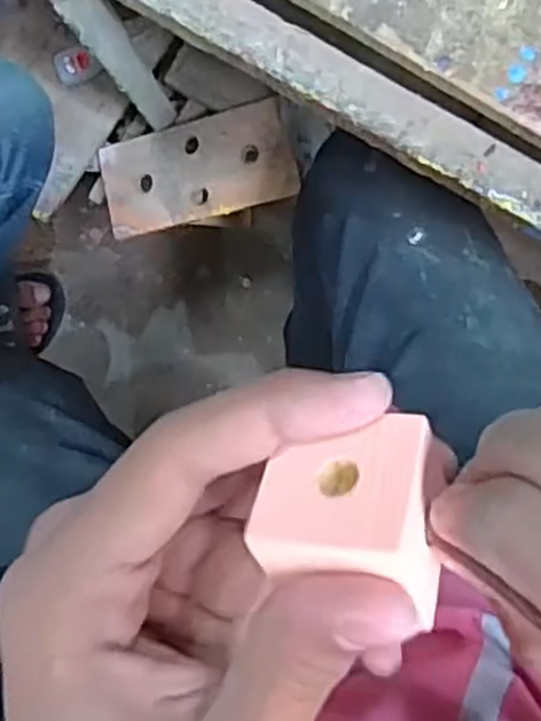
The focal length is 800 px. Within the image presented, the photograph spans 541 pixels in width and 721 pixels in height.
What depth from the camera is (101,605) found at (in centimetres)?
15.9

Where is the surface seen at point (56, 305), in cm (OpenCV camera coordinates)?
(-24.3, -6.4, 89.3)

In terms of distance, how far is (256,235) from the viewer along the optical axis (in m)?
1.037

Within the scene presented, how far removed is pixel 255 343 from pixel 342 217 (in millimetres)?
506

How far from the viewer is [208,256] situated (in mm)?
1057

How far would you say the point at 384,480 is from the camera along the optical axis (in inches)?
5.99

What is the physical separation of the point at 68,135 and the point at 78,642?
688 millimetres

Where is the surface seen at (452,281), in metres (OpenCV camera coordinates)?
(0.113, -0.051, 0.499)

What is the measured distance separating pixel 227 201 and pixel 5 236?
24.7 cm

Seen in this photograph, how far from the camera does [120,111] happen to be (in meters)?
0.769

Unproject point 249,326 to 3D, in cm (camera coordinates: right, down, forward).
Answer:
(-2.8, -4.8, 104.2)

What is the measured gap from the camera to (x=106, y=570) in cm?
15.8

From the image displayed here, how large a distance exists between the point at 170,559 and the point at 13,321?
2.345 ft

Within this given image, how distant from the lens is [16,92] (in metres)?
0.475

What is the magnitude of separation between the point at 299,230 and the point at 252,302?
16.58 inches

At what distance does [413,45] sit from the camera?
15.75 inches

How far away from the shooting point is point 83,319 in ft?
3.445

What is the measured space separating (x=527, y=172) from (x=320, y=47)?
5.21 inches
